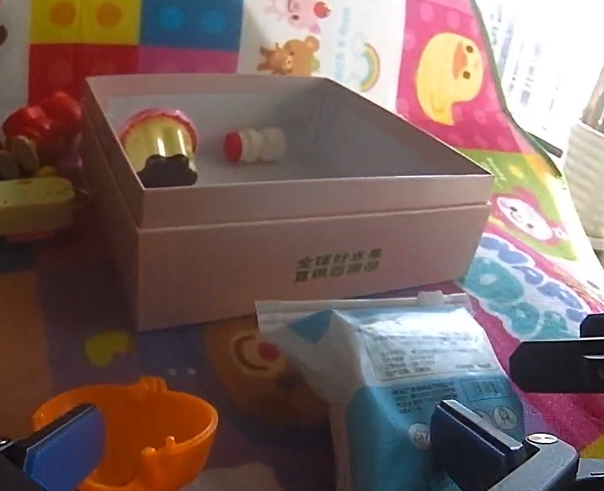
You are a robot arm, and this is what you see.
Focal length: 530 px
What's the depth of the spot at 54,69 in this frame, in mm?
I'd say 407 millimetres.
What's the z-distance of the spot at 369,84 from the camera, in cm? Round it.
The spot at 369,84 sits about 58 centimetres away.
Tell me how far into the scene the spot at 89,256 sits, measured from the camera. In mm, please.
Maybe 268 millimetres.
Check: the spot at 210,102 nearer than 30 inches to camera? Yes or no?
yes
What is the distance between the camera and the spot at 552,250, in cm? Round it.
It's 51 centimetres away.
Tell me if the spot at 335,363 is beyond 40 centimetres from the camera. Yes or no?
no
